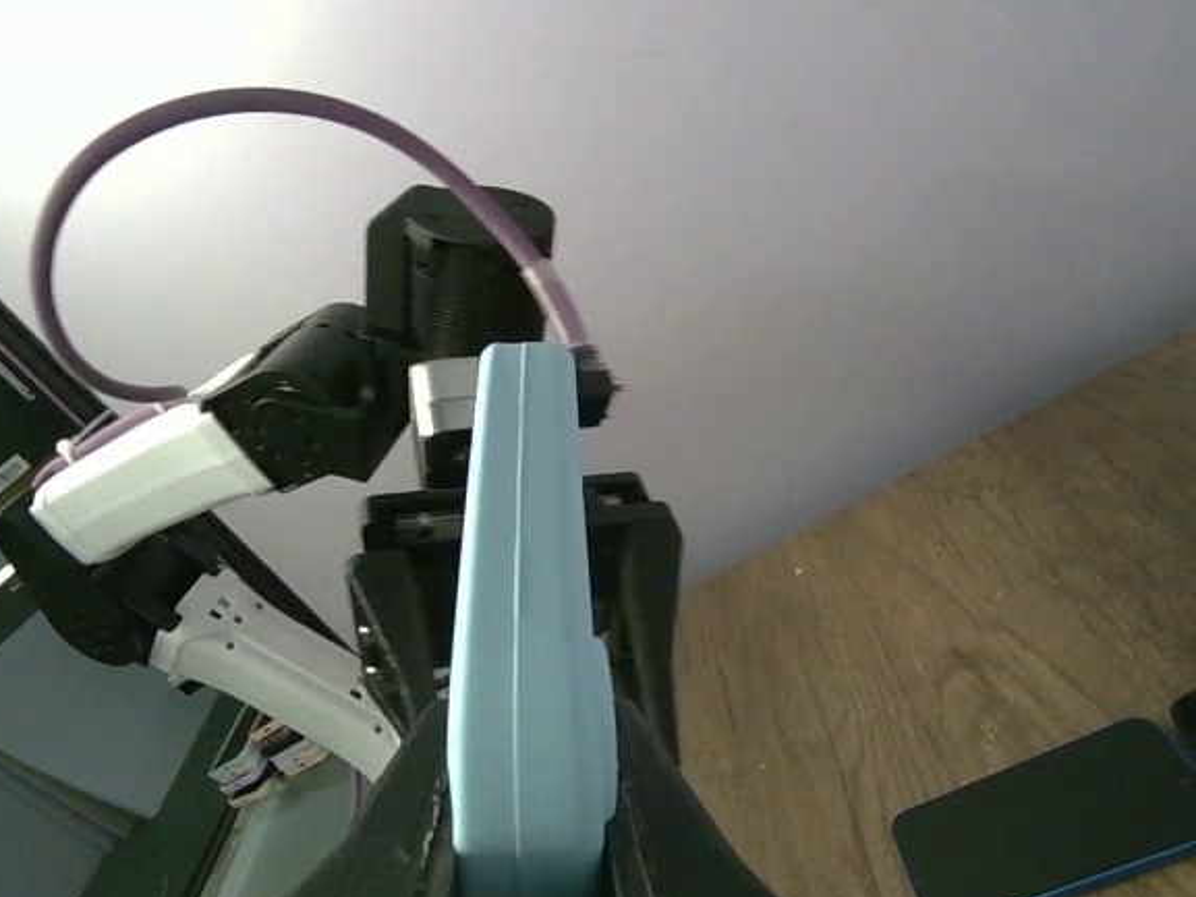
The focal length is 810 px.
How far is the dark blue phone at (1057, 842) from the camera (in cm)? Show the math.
Physical size: about 6.8 cm
Opposite edges: (1030, 761), (1075, 893)
Size in the image = sqrt((1075 - 1030)^2 + (893 - 761)^2) = 139 px
Depth = focal length * physical size / size in the image = 810 * 6.8 / 139 = 39.6 cm
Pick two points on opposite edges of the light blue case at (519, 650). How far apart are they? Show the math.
Physical size: about 1.4 cm
Opposite edges: (454, 650), (604, 650)
Size in the image = 604 - 454 = 150 px
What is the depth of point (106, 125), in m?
0.67
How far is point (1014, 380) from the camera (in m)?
0.73
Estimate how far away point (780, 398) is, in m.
0.75
